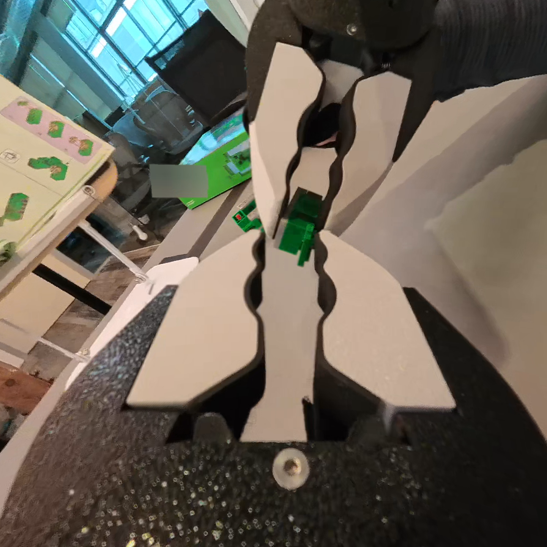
(1) Please report the distance between the lens and the dark ribbed sleeve at (538, 5).
a) 7.2 in b) 3.7 in
Solution: a
(2) Let me know whether pixel (43, 241) is farther from the camera than 30 in.
a) No b) Yes
Solution: a
(3) Given pixel (380, 175) and pixel (465, 240), return the one farther from the camera.
a) pixel (380, 175) b) pixel (465, 240)
Solution: b
(4) If I'm looking through this camera, how far away is pixel (320, 138)?
a) 7.5 in b) 13.8 in c) 4.1 in
Solution: a
(5) From where this photo was taken, how far away is pixel (442, 90)?
a) 15.3 in b) 2.9 in c) 8.8 in d) 5.1 in
Solution: c
